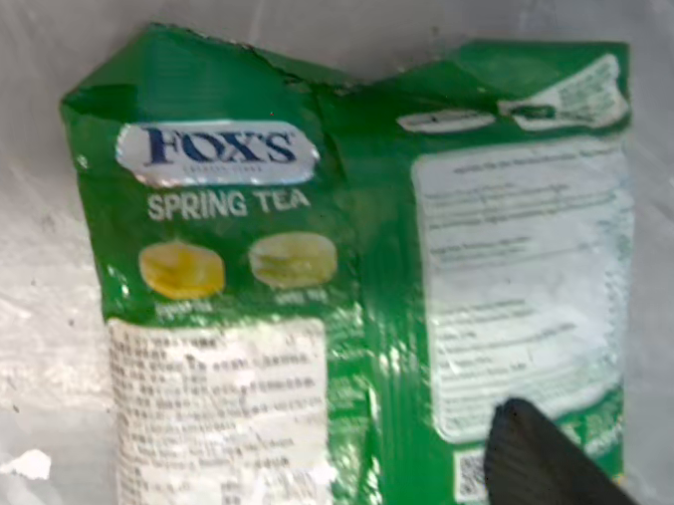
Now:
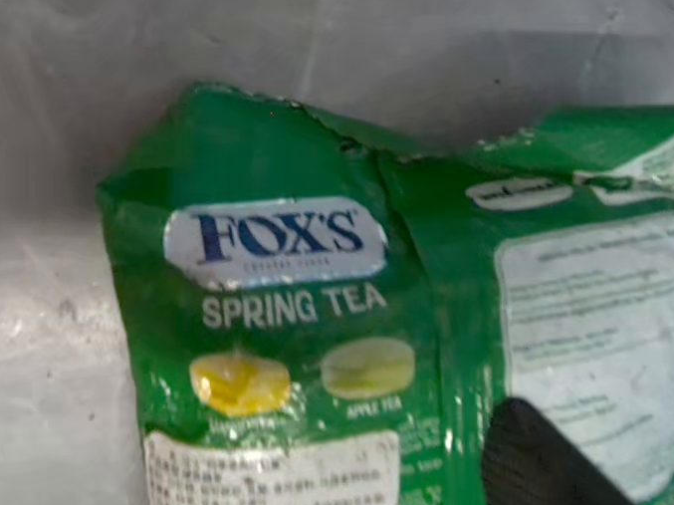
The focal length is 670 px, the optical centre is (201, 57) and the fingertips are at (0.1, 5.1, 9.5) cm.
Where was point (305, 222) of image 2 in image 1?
[244, 139]
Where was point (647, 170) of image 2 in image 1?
[566, 100]
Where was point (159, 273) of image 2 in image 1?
[113, 174]
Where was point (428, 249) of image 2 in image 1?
[352, 161]
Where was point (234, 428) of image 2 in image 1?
[176, 310]
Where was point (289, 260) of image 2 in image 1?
[225, 166]
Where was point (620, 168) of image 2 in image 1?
[537, 97]
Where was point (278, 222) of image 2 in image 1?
[219, 138]
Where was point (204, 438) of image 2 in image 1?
[152, 320]
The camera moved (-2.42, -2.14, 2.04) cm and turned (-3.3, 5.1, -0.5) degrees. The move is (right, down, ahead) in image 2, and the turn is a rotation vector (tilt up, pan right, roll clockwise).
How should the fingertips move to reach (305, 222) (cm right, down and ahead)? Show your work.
In image 1: (244, 139)
Lens distortion: small
With the camera's turn undone = (244, 139) rotated by (3.3, -5.1, 0.5) degrees = (184, 100)
Disparity in y = 100 − 222 = -122 px
Pixels from centre = 100 − 57 = 43 px
Depth = (focal length × move down − pixels from centre × move ahead) / disparity = (670 × (-2.14) − 43 × 2.04) / (-122) = (-1433.8 − 87.72) / (-122) = -1521.52 / (-122) = 12.5 cm
Right of the camera ≈ 1.9 cm
Down from the camera ≈ 2.9 cm
Offset = (right, down, depth) − fingertips = (1.9, 2.9, 12.5) − (0.1, 5.1, 9.5) = (1.8, -2.2, 3.0) cm
If I closed now, would that point be between the fingertips? no
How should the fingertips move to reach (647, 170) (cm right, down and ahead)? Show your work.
In image 1: (566, 100)
Lens distortion: small
With the camera's turn undone = (566, 100) rotated by (3.3, -5.1, 0.5) degrees = (491, 63)
Disparity in x = 491 − 647 = -156 px
Pixels from centre = 491 − 201 = 290 px
Depth = (focal length × move right − pixels from centre × move ahead) / disparity = (670 × (-2.42) − 290 × 2.04) / (-156) = (-1621.4 − 591.6) / (-156) = -2213 / (-156) = 14.2 cm
Right of the camera = (x − centre x) × depth / focal length = (647 − 201) × 14.2 / 670 = 9.5 cm
Down from the camera = (y − centre y) × depth / focal length = (170 − 57) × 14.2 / 670 = 2.4 cm
Offset = (right, down, depth) − fingertips = (9.5, 2.4, 14.2) − (0.1, 5.1, 9.5) = (9.4, -2.7, 4.7) cm
If I closed now, would that point be between the fingertips? no
